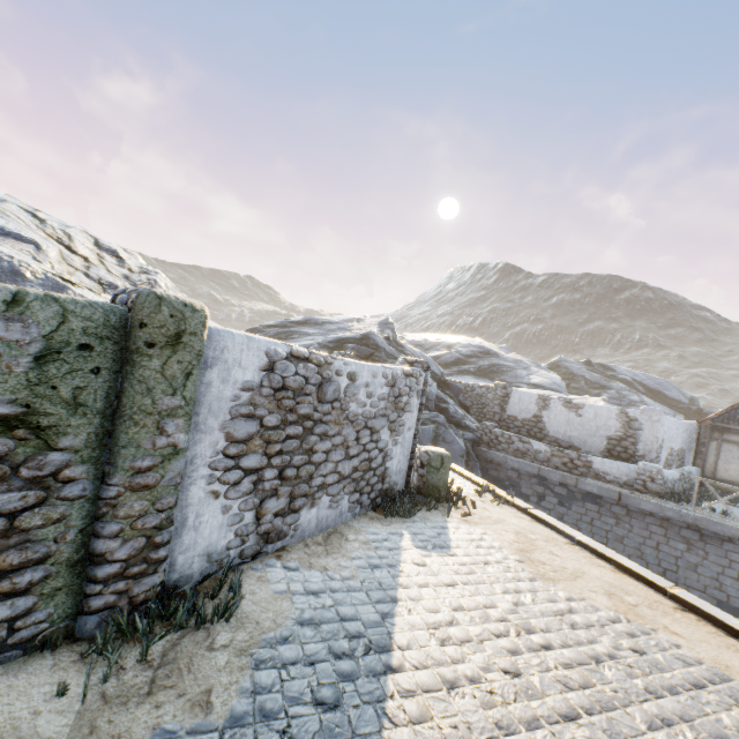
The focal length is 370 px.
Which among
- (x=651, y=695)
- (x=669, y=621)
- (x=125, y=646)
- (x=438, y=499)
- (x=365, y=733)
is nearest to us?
(x=365, y=733)

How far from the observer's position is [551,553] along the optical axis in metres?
6.99

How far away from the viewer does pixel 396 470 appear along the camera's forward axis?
8.12 meters

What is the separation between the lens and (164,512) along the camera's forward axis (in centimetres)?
375

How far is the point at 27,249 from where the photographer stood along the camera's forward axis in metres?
8.05

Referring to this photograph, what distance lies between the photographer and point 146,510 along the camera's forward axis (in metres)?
3.59

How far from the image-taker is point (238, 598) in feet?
13.9

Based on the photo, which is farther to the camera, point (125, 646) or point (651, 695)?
point (651, 695)

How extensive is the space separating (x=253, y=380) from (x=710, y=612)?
24.8 feet

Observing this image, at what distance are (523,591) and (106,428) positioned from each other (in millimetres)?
5816

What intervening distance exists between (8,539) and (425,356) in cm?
1894

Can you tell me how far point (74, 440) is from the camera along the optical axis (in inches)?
124

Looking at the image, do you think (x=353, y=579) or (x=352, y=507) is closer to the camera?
(x=353, y=579)

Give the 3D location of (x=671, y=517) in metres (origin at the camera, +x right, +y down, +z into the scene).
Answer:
(10.18, 5.00, 12.45)

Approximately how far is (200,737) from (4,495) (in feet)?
7.64

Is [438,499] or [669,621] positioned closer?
[669,621]

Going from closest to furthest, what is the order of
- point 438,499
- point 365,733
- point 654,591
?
point 365,733 < point 654,591 < point 438,499

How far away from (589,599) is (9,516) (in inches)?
279

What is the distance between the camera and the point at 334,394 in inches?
234

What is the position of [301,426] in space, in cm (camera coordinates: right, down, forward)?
(-99, 84, 544)

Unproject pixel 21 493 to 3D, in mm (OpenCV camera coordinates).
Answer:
(-2744, 978, 2912)

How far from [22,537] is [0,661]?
101 centimetres

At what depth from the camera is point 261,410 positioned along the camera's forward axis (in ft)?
15.6
